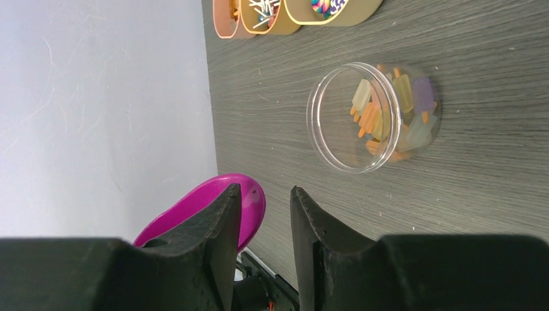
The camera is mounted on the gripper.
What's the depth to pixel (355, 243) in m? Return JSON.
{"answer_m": 0.073}
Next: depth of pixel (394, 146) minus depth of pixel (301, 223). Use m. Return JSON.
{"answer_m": 0.092}
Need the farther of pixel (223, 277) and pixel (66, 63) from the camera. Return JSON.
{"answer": "pixel (66, 63)"}
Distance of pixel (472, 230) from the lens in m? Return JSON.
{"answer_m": 0.198}
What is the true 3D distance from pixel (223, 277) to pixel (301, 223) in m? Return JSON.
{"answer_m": 0.030}
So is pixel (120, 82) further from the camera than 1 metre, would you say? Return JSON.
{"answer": false}
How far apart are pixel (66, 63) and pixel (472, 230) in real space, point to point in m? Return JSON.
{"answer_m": 0.711}
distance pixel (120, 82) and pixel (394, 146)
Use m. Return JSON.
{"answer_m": 0.621}
